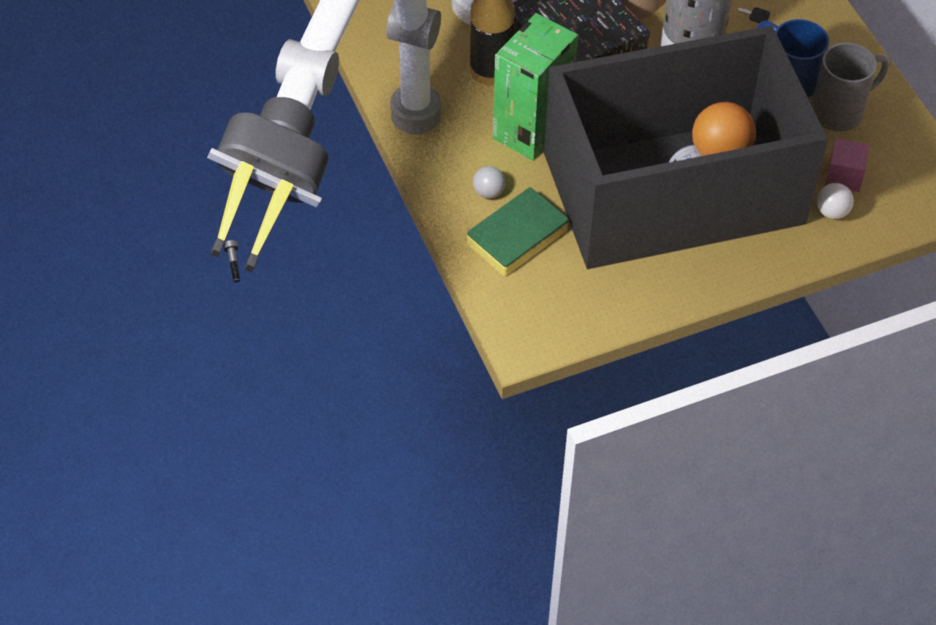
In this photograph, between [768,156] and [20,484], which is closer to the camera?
[768,156]

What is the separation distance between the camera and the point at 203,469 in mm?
3296

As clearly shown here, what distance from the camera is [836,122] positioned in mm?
2520

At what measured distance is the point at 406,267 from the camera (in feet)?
11.676

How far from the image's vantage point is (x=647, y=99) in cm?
245.0

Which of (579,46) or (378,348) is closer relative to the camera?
(579,46)

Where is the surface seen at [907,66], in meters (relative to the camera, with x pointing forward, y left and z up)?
(2.880, -0.680, 0.380)

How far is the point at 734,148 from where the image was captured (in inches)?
93.47

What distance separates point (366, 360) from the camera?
343.4cm

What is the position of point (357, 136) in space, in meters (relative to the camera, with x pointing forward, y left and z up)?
(3.749, 0.221, 0.354)

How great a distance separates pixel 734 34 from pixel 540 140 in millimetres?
290

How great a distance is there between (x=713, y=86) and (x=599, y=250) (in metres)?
0.287

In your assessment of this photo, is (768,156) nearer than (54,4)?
Yes

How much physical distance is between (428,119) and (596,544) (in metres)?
0.636

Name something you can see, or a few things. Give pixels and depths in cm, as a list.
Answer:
- ball [488, 181]: 242.7 cm
- box [528, 83]: 238.5 cm

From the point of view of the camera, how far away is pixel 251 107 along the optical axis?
12.440 feet

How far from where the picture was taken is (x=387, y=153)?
2504 millimetres

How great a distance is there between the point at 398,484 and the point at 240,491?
0.277m
